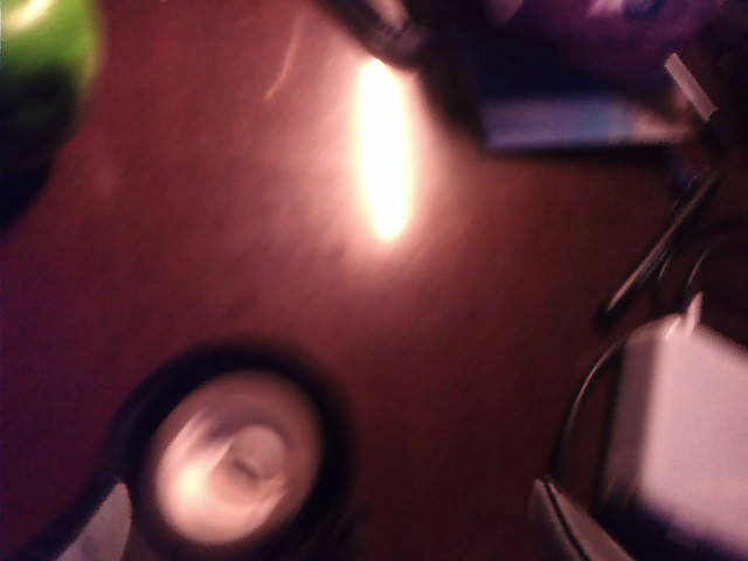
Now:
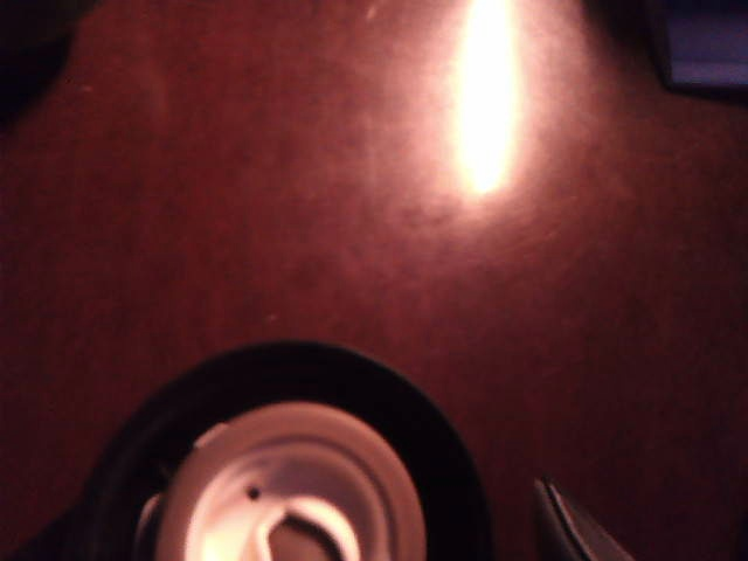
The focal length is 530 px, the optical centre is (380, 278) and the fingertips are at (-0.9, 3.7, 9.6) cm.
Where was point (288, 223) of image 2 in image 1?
[226, 267]
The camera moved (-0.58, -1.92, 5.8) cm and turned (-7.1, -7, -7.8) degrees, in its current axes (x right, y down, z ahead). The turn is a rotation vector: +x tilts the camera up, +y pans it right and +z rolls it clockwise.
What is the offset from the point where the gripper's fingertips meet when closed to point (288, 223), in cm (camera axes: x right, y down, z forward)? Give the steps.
Same point in image 1: (226, 267)
Lens distortion: small
With the camera's turn undone = (226, 267) rotated by (7.1, 7, 7.8) degrees = (300, 186)
Parallax in y = 186 − 223 = -37 px
Pixels from centre = 186 − 278 = -92 px
Depth = (focal length × move down − pixels from centre × move ahead) ÷ parallax = (530 × (-1.92) − (-92) × 5.8) ÷ (-37) = (-1017.6 − (-533.6)) ÷ (-37) = -484 ÷ (-37) = 13.1 cm
Right of the camera = (x − centre x) × depth ÷ focal length = (288 − 380) × 13.1 ÷ 530 = -2.3 cm
Down from the camera = (y − centre y) × depth ÷ focal length = (223 − 278) × 13.1 ÷ 530 = -1.4 cm
Offset = (right, down, depth) − fingertips = (-2.3, -1.4, 13.1) − (-0.9, 3.7, 9.6) = (-1.4, -5.1, 3.5) cm
Between the fingers? no
